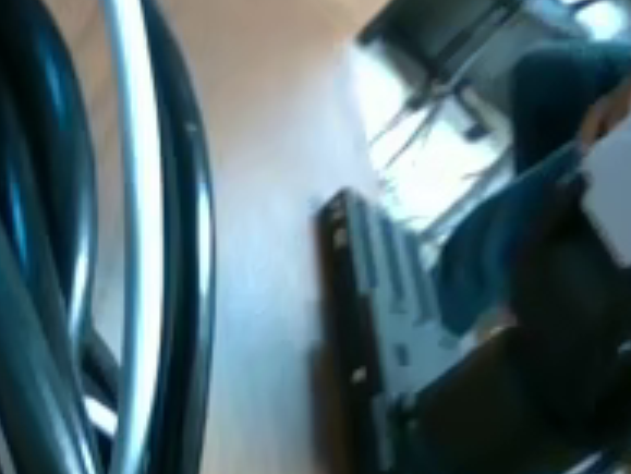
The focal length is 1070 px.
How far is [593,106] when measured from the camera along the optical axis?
0.414 meters

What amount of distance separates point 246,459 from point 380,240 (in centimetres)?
22.0

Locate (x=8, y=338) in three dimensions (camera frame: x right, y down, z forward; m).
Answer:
(-0.025, 0.008, 0.082)

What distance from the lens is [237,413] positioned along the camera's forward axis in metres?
0.443

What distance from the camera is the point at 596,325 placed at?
0.387m

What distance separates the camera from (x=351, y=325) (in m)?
0.543

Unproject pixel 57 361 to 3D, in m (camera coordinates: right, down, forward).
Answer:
(-0.021, 0.010, 0.085)

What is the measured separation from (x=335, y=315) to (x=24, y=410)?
48.6 centimetres

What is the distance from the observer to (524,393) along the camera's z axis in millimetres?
424

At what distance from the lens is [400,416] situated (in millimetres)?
469

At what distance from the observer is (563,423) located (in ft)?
1.362

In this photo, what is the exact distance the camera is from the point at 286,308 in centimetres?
53.5

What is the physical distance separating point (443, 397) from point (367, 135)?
376mm

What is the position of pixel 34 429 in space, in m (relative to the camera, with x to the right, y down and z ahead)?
(-0.022, 0.015, 0.081)

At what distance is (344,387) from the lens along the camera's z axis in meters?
0.513
